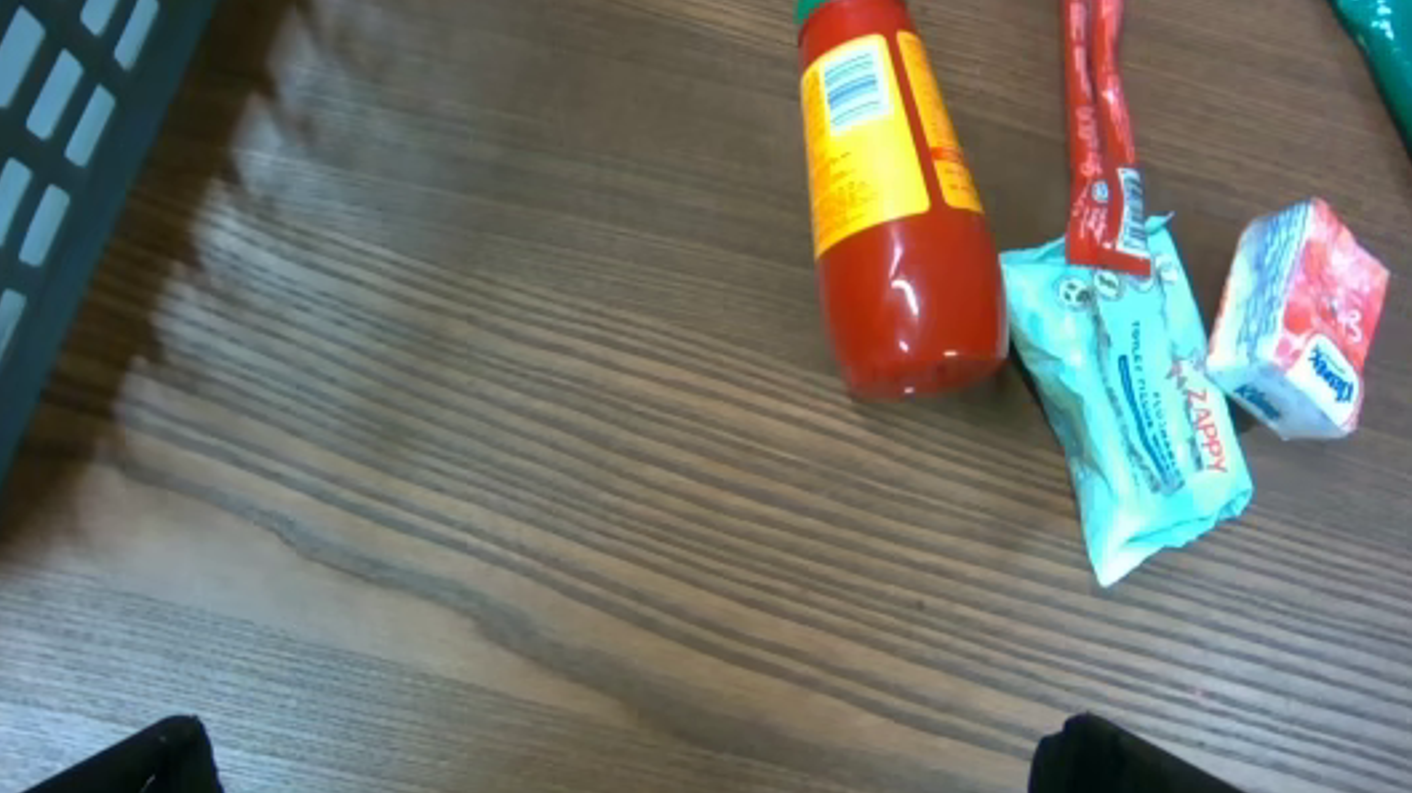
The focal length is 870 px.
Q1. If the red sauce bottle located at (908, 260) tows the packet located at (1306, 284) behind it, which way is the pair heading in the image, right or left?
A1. left

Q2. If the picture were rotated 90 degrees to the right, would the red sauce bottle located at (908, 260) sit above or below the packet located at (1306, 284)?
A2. above

